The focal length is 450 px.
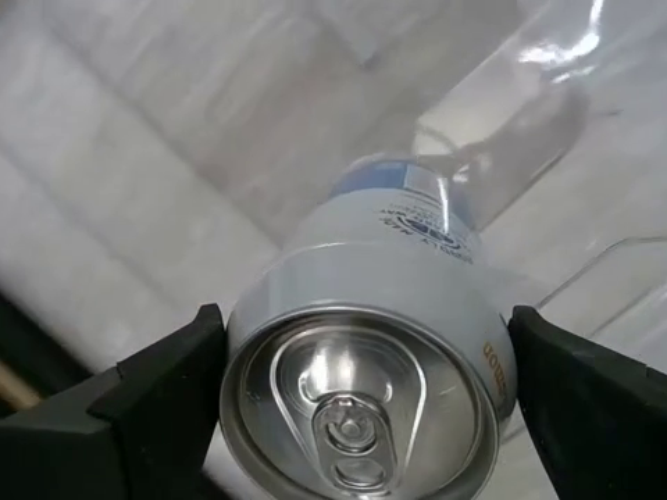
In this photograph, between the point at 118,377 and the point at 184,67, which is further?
the point at 184,67

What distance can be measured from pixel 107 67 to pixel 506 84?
18.6 centimetres

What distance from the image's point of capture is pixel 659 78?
0.637 feet

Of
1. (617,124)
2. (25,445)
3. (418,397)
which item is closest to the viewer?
(25,445)

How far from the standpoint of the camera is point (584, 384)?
7.6 centimetres

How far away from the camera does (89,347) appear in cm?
25.6

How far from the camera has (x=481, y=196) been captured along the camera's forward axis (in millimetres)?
214

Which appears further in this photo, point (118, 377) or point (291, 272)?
point (291, 272)

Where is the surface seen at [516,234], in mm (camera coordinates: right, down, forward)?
(88, -8, 217)

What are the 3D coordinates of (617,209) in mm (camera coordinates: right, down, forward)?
(133, -19, 210)

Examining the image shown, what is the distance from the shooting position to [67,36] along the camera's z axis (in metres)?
0.21

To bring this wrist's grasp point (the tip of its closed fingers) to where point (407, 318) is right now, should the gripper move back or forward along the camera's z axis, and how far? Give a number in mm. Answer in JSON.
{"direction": "back", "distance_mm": 28}

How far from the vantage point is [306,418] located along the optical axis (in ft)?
0.29

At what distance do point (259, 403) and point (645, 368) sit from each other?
7.1cm

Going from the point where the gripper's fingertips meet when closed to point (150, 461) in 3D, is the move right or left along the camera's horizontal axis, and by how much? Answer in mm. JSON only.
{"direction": "left", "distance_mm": 37}

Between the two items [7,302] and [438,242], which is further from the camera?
[7,302]

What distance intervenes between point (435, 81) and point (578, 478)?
0.17m

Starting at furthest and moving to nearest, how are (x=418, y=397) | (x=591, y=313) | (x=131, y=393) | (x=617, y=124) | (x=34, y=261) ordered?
1. (x=34, y=261)
2. (x=591, y=313)
3. (x=617, y=124)
4. (x=418, y=397)
5. (x=131, y=393)

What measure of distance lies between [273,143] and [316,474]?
16.0cm

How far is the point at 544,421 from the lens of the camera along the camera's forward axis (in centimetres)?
8.8

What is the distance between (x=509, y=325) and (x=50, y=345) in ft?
0.84

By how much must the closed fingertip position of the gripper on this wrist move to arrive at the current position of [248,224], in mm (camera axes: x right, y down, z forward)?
(-53, -33, 119)

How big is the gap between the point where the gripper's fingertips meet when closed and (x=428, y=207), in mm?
38

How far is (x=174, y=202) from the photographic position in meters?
0.23

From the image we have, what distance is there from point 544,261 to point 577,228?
0.071ft

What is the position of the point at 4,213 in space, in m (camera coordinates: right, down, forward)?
(-0.177, -0.020, 0.239)

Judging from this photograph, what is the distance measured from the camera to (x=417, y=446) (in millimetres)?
89
